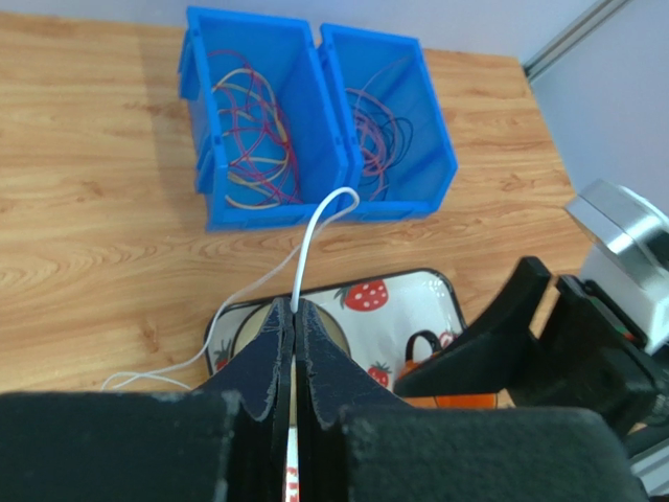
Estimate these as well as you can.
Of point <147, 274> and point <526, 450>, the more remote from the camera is point <147, 274>.
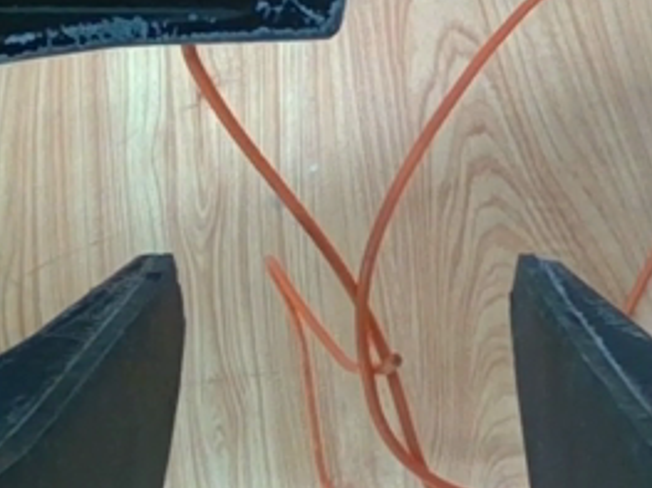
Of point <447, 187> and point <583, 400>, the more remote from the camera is point <447, 187>.
